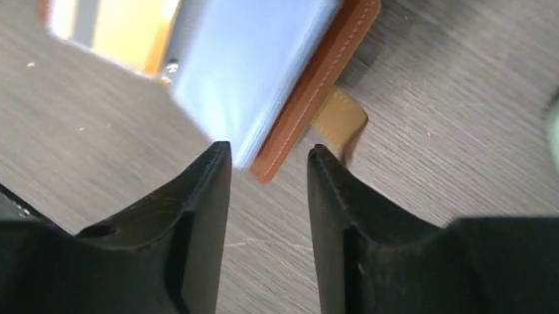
How far sideways must you move the gripper to be aligned with the tan snap strap at (340, 119), in m? Reply in plain English.

About 0.033 m to the right.

Along the approach axis, how far is the tan snap strap at (340, 119) ahead of the jaws, in m? Reply in plain English.

0.036 m along the approach axis.

